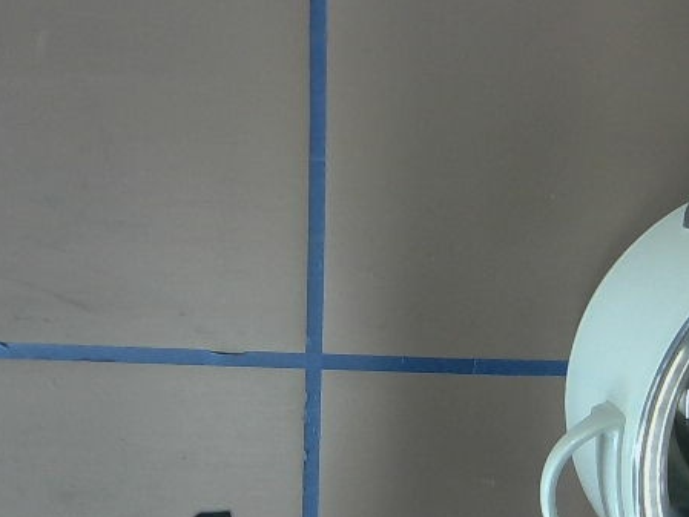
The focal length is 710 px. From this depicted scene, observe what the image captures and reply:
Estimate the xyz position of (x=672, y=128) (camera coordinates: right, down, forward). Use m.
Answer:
(0.189, -0.075, 0.398)

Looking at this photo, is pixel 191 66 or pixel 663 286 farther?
pixel 191 66

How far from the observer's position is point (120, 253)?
43.2 centimetres

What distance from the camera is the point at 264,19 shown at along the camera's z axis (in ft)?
1.339

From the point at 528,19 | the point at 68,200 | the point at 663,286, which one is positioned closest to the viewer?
the point at 663,286

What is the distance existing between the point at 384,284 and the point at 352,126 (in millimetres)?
94

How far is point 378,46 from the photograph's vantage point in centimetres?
40.5

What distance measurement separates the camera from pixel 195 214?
0.426m

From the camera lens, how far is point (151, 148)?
1.386 feet

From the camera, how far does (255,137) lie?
0.417m

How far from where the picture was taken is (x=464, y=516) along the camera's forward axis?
43.6 cm

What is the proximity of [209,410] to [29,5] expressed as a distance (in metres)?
0.257

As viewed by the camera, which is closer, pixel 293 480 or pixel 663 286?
pixel 663 286

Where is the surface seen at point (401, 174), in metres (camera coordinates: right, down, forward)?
(0.033, -0.049, 0.413)

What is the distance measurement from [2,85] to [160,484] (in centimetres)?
25.6

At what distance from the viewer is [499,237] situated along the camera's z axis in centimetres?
41.3

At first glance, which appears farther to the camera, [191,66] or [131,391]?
[131,391]

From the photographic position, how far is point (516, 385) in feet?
1.390

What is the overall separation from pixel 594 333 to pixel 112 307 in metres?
0.280

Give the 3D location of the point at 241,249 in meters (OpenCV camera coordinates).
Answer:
(-0.061, -0.005, 0.426)

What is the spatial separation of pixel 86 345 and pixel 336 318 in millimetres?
153

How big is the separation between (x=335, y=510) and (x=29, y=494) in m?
0.191

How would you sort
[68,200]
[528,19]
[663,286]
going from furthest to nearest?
[68,200], [528,19], [663,286]
